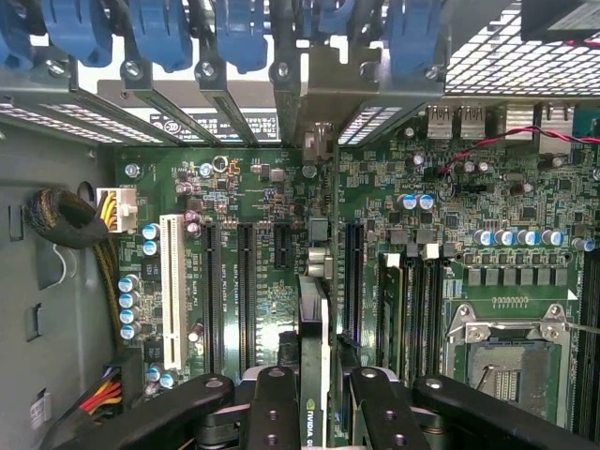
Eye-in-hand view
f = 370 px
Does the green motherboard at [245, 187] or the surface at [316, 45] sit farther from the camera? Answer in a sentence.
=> The green motherboard at [245, 187] sits farther back.
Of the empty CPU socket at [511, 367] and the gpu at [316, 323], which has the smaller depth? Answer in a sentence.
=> The nearer one is the gpu.
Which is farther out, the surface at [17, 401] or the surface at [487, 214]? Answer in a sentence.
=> It's the surface at [487, 214].
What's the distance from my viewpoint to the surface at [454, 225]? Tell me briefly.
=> Roughly 21.4 centimeters from the viewpoint.
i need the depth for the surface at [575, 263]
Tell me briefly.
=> Estimated at 21.8 centimeters.
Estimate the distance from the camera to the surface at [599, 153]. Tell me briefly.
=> 21.4 centimeters, roughly.
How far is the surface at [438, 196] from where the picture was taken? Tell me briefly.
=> 21.2 centimeters.
